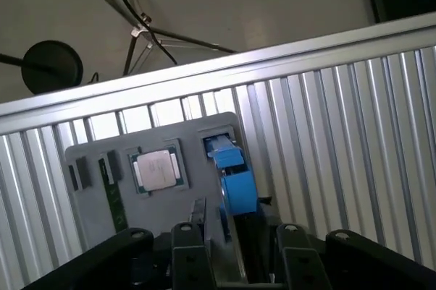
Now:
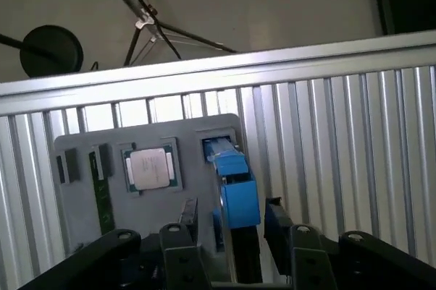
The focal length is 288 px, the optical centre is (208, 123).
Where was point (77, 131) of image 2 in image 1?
[86, 141]
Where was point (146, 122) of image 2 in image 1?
[149, 127]
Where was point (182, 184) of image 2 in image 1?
[188, 182]
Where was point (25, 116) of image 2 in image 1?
[36, 130]
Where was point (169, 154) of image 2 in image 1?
[173, 155]
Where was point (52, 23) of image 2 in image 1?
[50, 38]
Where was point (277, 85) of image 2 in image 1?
[270, 81]
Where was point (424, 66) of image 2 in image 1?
[409, 52]
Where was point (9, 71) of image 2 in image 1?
[13, 90]
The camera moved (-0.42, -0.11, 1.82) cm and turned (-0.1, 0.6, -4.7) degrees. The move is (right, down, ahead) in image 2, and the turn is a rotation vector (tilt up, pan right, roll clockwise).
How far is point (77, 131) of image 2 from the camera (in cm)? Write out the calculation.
Same point in image 1: (86, 141)
Lens distortion: small
Corrected for the turn = (86, 141) rotated by (0.1, -0.6, 4.7) degrees = (81, 130)
Shift in x = 81 − 77 = 4 px, too small to triangulate
Depth by eye ≈ 32.1 cm
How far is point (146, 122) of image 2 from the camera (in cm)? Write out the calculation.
Same point in image 1: (149, 127)
Lens distortion: small
Corrected for the turn = (149, 127) rotated by (0.1, -0.6, 4.7) degrees = (146, 122)
Shift in x = 146 − 146 = 0 px, too small to triangulate
Depth by eye ≈ 32.2 cm
